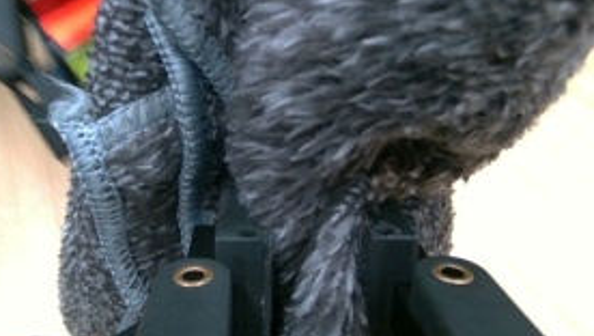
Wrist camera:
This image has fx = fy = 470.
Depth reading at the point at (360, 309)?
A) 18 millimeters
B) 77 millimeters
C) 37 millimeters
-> B
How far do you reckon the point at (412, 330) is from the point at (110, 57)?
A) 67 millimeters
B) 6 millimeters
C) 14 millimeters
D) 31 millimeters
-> A
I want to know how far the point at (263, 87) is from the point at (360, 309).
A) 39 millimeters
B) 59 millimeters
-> A
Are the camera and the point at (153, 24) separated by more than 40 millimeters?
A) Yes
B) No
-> A
